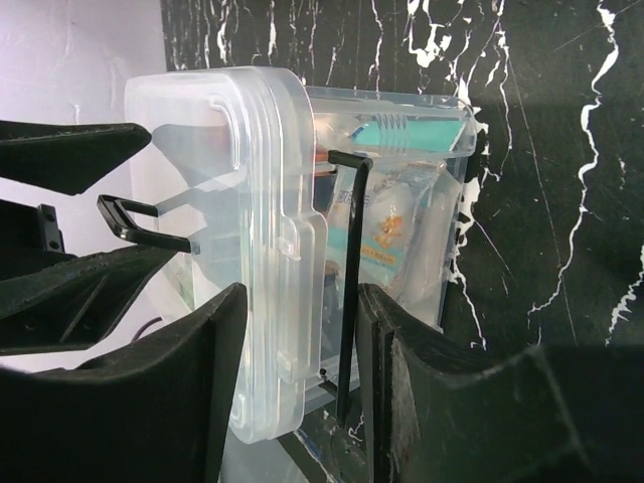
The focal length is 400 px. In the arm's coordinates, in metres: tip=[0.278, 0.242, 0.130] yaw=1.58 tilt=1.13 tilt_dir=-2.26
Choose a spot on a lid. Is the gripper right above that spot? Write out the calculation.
Lid: pixel (224, 170)
Where the gripper would land: (301, 289)
Error right in the picture: about -0.038 m
Error up in the picture: about 0.041 m
Picture right, in the arm's axes = (cos(yaw), sin(yaw)) = (cos(1.58), sin(1.58)) = (-0.009, 1.000)
Picture up, in the arm's axes = (-sin(yaw), cos(yaw)) = (-1.000, -0.009)
Move = error right * picture right + error up * picture up = -0.038 * (-0.009, 1.000) + 0.041 * (-1.000, -0.009) = (-0.041, -0.038) m
New position = tip + move = (0.278, 0.242) + (-0.041, -0.038) = (0.237, 0.204) m
Distance to move = sqrt((-0.041)^2 + (-0.038)^2) = 0.056 m
Lined up (within 0.02 m)? 0.056 >= 0.02, so no
